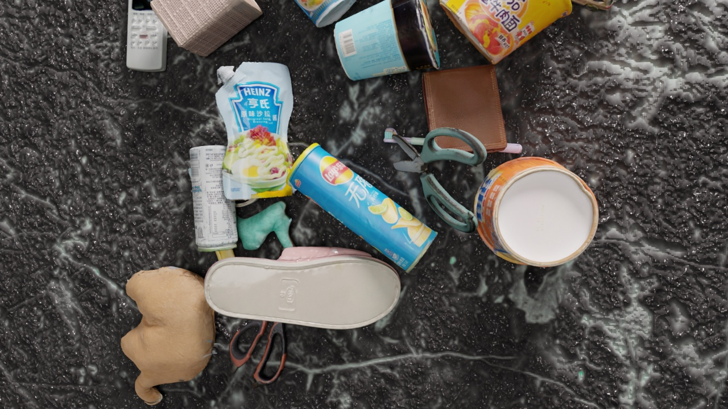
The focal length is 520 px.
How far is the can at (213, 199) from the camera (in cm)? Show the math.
Opposite edges: (207, 145), (218, 251)
True size parallel to the image plane ≈ 15.1 cm
Size in the image = √((218 − 207)² + (251 − 145)²) = 107 px
Distance from the camera = focal length × true size ÷ size in the image = 520 × 15.1 ÷ 107 = 73.4 cm
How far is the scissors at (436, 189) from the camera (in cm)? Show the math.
Opposite edges: (453, 127), (453, 228)
True size parallel to the image plane ≈ 13.2 cm
Size in the image = 228 − 127 = 101 px
Distance from the camera = focal length × true size ÷ size in the image = 520 × 13.2 ÷ 101 = 68.0 cm
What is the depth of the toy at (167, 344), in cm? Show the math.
Opposite edges: (160, 268), (160, 402)
True size parallel to the image plane ≈ 19.8 cm
Size in the image = 402 − 268 = 134 px
Distance from the camera = focal length × true size ÷ size in the image = 520 × 19.8 ÷ 134 = 76.8 cm
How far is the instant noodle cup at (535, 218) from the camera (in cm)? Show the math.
Opposite edges: (473, 211), (598, 211)
True size parallel to the image plane ≈ 16.0 cm
Size in the image = 598 − 473 = 125 px
Distance from the camera = focal length × true size ÷ size in the image = 520 × 16.0 ÷ 125 = 66.6 cm
